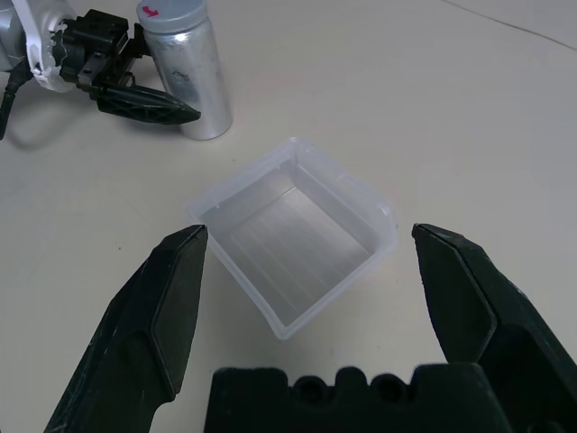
The camera is separated from the point at (x=396, y=121) by 36.3 cm.
Seen from the camera, of the point at (x=142, y=414) and the point at (x=367, y=159) the further one is the point at (x=367, y=159).
The camera is separated from the point at (x=384, y=179) by 31.3 cm.
Of the point at (x=487, y=284) and the point at (x=30, y=222), the camera is farther from the point at (x=30, y=222).
From the lens, the point at (x=13, y=184) is about 35.6 cm away.
The straight-line distance between the point at (x=487, y=284) and the point at (x=384, y=179) is 23.7 cm.
The Euclidean distance from the point at (x=396, y=121) to the point at (x=142, y=414) measures 35.0 cm.
